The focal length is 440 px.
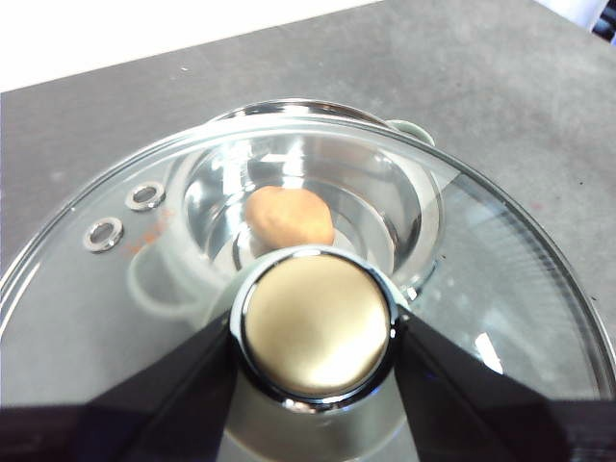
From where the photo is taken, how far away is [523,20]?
860mm

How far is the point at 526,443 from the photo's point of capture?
0.203 ft

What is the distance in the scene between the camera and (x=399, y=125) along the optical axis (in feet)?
1.492

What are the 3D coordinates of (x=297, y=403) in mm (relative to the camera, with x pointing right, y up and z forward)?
(-4, -40, 102)

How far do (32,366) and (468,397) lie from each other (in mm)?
426

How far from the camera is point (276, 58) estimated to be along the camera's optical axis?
2.362ft

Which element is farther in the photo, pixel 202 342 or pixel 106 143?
pixel 106 143

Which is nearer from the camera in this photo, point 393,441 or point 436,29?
point 393,441

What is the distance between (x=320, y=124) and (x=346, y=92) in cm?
49.2

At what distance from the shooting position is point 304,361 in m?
0.103

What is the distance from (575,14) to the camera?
135.4 cm

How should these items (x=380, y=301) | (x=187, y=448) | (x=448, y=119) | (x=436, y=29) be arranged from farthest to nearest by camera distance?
1. (x=436, y=29)
2. (x=448, y=119)
3. (x=380, y=301)
4. (x=187, y=448)

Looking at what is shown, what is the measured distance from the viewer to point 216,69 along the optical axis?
687 mm

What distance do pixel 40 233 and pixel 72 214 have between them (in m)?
0.014

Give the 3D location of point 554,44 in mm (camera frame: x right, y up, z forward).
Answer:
(444, 347, 812)

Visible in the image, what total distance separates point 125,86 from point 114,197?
53.5cm

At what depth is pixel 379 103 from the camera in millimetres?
667
